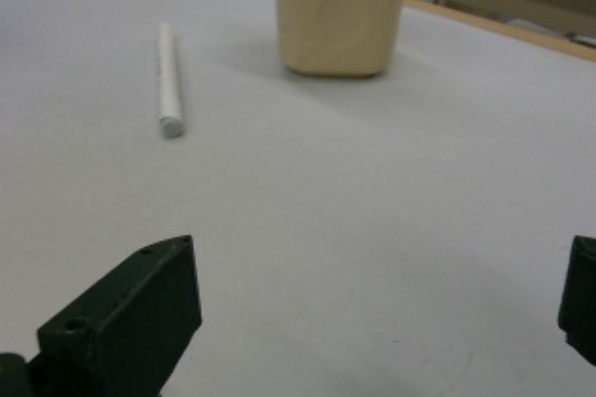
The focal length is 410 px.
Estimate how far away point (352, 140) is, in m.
0.241
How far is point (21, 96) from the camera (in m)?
0.256
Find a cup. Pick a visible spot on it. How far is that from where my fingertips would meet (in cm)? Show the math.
Where the fingertips would meet: at (373, 249), depth: about 11.2 cm
Cup: at (337, 32), depth: about 26.6 cm
Forward = object depth - fingertip depth = 26.6 - 11.2 = 15.4 cm
Right of the fingertips: about -1.1 cm
Down from the fingertips: about -13.2 cm
Straight-line distance = sqrt(forward^2 + right^2 + down^2) = sqrt(15.4^2 + (-1.1)^2 + (-13.2)^2) = 20.3 cm
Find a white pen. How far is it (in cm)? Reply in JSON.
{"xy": [172, 123], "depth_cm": 22.8}
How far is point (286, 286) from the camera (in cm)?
16.5
